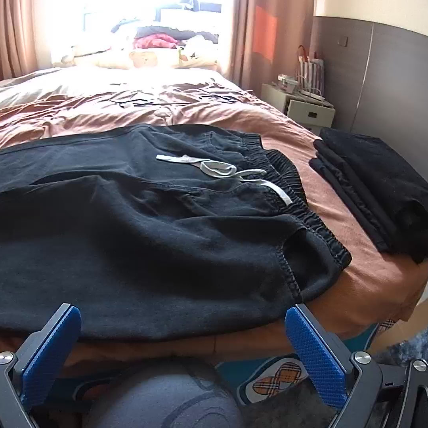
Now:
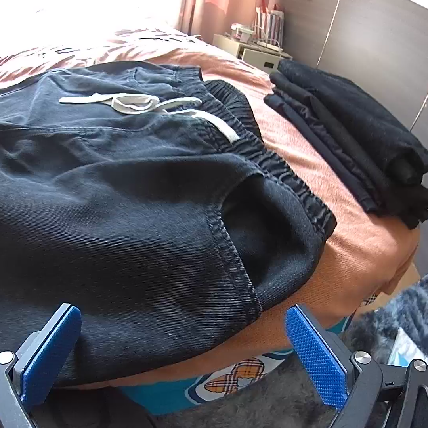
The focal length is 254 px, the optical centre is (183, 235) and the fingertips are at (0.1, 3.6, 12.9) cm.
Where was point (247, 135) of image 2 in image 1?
[297, 200]
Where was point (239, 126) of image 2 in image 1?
[292, 193]
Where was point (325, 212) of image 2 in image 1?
[343, 251]
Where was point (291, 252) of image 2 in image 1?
[320, 273]
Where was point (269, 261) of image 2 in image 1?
[308, 277]
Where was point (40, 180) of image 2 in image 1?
[166, 221]
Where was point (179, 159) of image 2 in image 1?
[257, 218]
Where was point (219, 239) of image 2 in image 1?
[282, 264]
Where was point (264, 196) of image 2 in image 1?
[306, 241]
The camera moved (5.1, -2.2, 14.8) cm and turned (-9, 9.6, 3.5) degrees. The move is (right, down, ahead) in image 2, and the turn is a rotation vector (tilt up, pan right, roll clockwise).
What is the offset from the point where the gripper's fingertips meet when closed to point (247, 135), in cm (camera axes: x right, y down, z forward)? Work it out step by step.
Same point in image 1: (297, 200)
Lens distortion: too large to triangulate
Depth by eye: about 27.5 cm
Right of the camera: about 7.5 cm
Down from the camera: about -11.8 cm
From the fingertips = (right, down, depth) - fingertips = (7.5, -11.8, 27.5) - (0.1, 3.6, 12.9) = (7.4, -15.4, 14.6) cm
Between the fingers? no
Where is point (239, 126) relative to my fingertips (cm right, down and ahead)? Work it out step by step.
Same point in image 1: (292, 193)
Lens distortion: too large to triangulate
Depth by eye: about 28.8 cm
Right of the camera: about 7.0 cm
Down from the camera: about -13.5 cm
From the fingertips = (right, down, depth) - fingertips = (7.0, -13.5, 28.8) - (0.1, 3.6, 12.9) = (6.9, -17.1, 15.9) cm
Between the fingers? no
